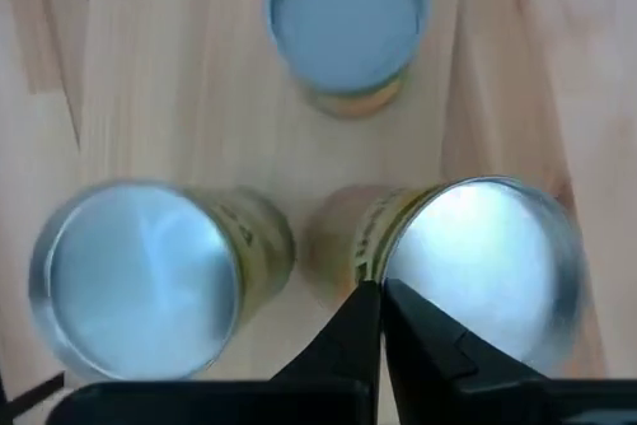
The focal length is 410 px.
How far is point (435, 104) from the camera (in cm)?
21.3
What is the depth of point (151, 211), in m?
0.116
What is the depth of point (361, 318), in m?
0.080
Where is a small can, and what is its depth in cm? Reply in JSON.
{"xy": [345, 36], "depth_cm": 16.1}
